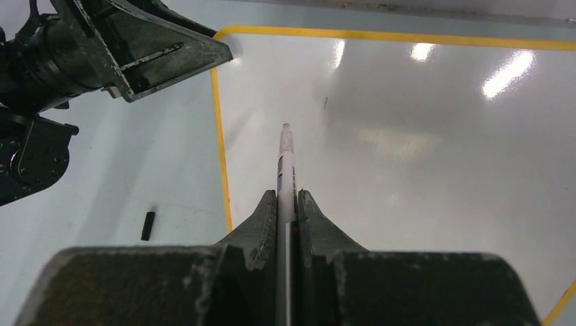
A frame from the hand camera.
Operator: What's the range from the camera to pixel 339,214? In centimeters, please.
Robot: 29.3 centimeters
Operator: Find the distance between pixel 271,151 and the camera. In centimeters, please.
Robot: 27.6 centimeters
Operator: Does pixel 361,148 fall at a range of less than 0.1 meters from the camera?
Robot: no
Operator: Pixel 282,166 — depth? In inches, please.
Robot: 6.3 inches
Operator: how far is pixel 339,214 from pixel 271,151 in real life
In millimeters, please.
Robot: 94 millimeters
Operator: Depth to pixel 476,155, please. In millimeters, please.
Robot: 240 millimeters
